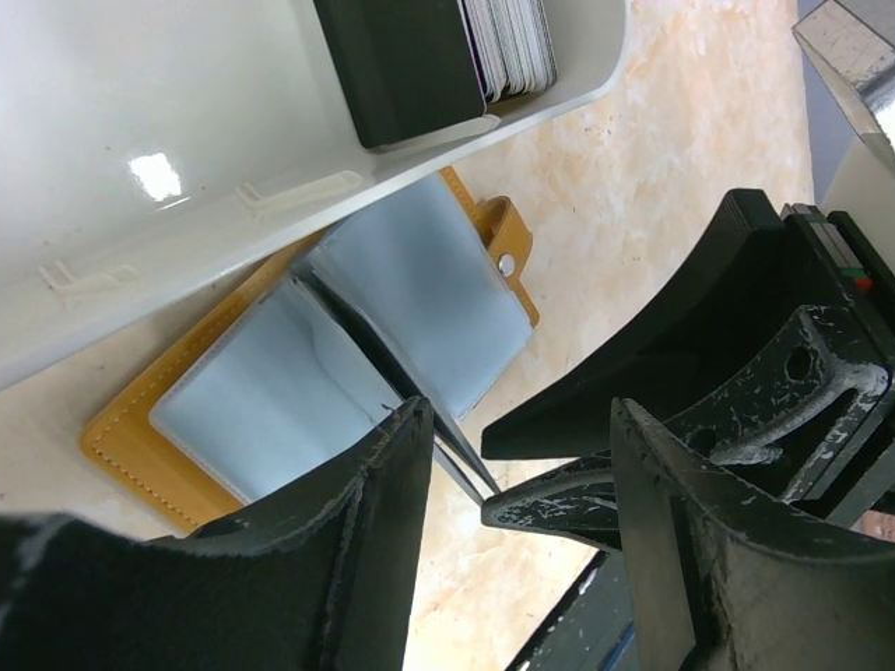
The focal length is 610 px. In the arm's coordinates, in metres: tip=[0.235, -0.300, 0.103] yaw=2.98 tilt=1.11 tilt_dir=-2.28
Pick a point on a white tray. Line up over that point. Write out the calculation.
White tray: pixel (80, 94)
Going straight down, the gripper lands at: (343, 390)
Error right in the image ≈ -0.075 m
Error up in the image ≈ 0.081 m
Image right, in the arm's axes = (cos(yaw), sin(yaw)) = (cos(2.98), sin(2.98)) = (-0.987, 0.161)
Image up, in the arm's axes = (-sin(yaw), cos(yaw)) = (-0.161, -0.987)
Move = error right × image right + error up × image up = -0.075 × (-0.987, 0.161) + 0.081 × (-0.161, -0.987) = (0.061, -0.092) m
Target = tip + move = (0.235, -0.300) + (0.061, -0.092) = (0.296, -0.392) m
Distance to move = √(0.061² + (-0.092)²) = 0.110 m
Lined up before moving (within 0.02 m)? 0.110 ≥ 0.02, so no
